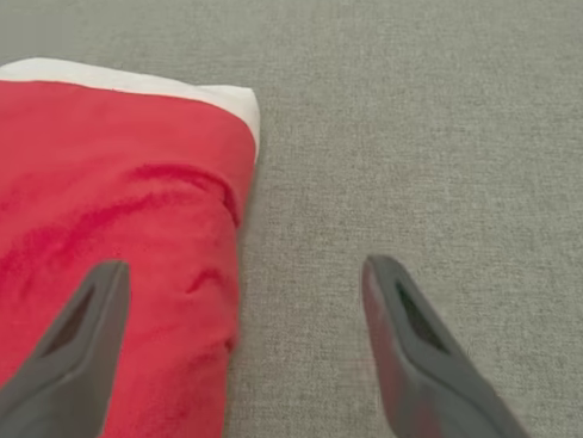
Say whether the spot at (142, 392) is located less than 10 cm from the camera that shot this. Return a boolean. False
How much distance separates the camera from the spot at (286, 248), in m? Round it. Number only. 0.25
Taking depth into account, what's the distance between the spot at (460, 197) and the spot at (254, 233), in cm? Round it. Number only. 9
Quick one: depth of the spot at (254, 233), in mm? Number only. 254
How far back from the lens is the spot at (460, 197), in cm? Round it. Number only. 26
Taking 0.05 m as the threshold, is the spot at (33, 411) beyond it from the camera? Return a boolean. True
